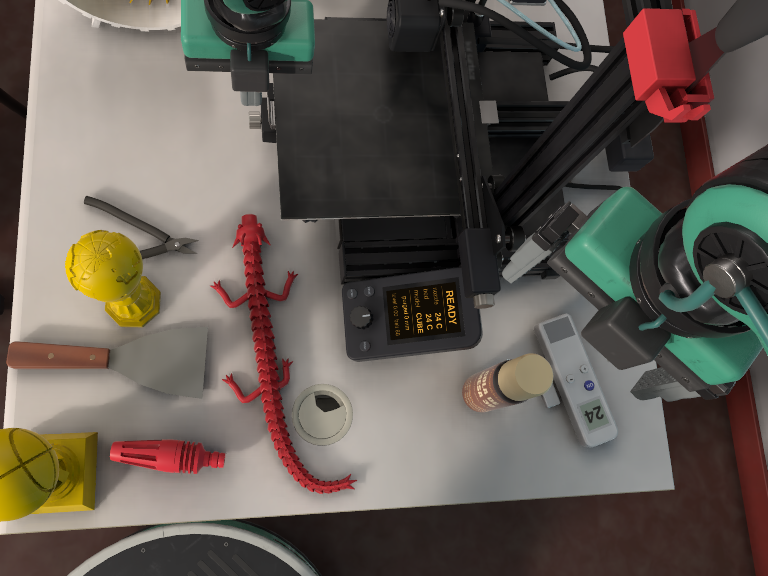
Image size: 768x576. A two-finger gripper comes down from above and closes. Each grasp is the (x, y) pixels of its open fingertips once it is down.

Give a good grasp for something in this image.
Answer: [[166, 482], [174, 429]]

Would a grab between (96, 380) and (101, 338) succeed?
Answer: Yes

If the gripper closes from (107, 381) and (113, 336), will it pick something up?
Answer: Yes

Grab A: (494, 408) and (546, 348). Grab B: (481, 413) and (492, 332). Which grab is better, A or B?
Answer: A

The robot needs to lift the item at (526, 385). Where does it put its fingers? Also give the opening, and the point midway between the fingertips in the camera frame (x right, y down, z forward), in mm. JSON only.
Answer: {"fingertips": [[509, 349], [532, 409]], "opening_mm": 62, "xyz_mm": [134, 89, 687]}

